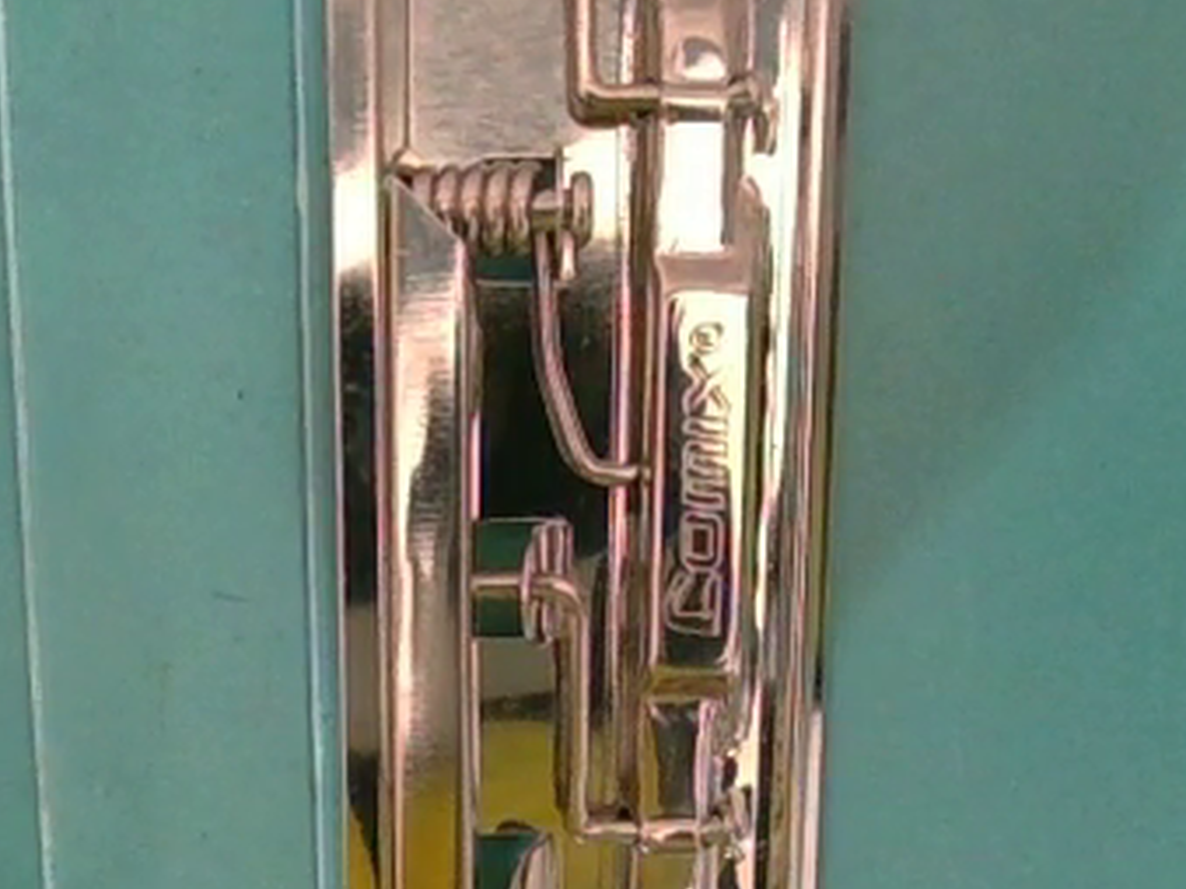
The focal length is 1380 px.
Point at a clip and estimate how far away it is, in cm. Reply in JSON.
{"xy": [582, 75], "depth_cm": 8.0}
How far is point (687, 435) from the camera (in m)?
0.085
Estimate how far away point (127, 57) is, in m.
0.091
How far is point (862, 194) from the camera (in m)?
0.094
